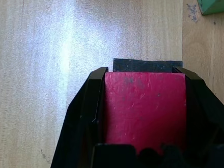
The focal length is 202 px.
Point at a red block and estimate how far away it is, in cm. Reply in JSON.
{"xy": [144, 107], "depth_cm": 10.3}
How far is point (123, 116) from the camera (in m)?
0.10
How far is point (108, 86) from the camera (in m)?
0.10
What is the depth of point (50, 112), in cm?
14.4
